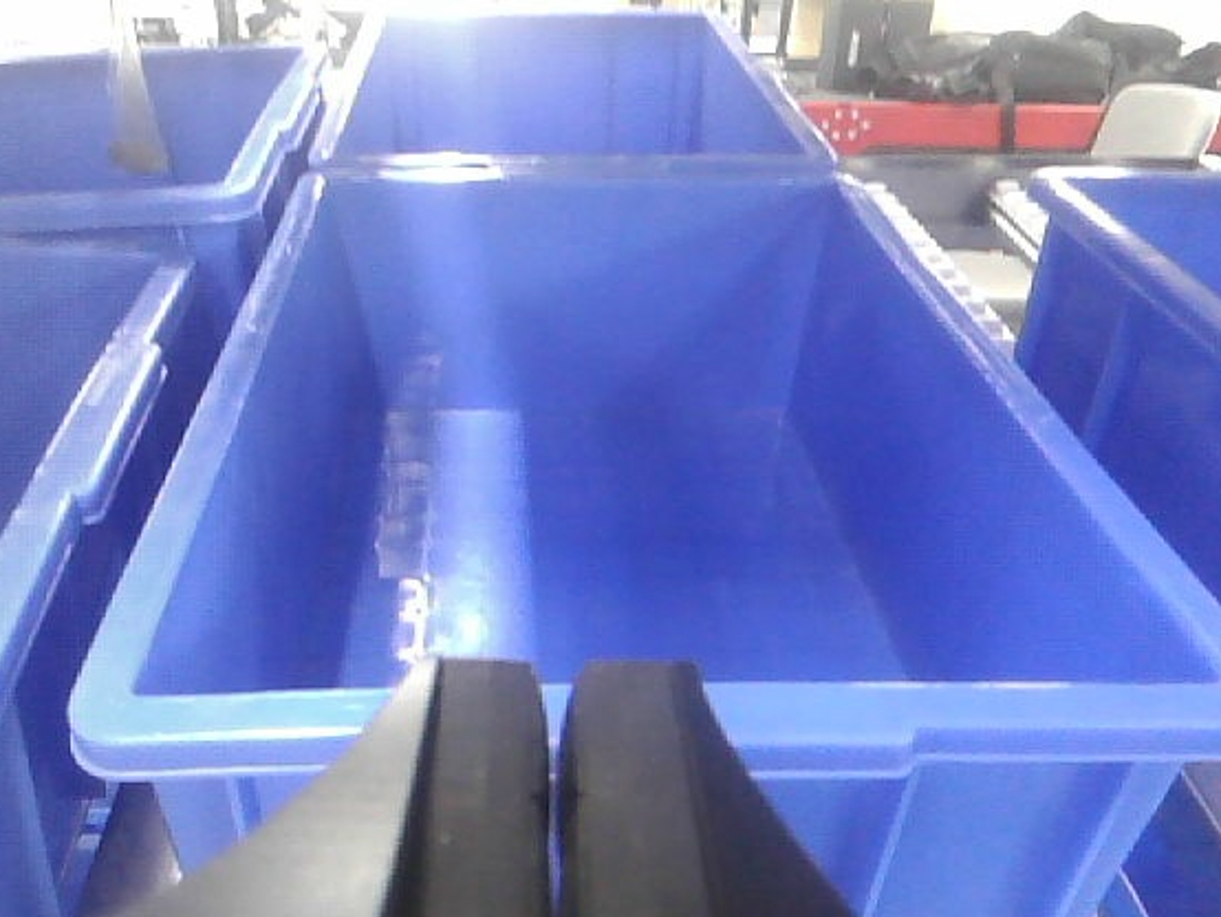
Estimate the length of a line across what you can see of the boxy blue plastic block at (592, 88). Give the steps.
Real size ≈ 33.7 cm
Opposite edges: (342, 87), (779, 89)
Size in pixels = √((779 − 342)² + (89 − 87)²) = 437 px
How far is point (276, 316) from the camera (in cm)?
52.2
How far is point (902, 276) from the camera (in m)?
0.57
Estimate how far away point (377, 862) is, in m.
0.08
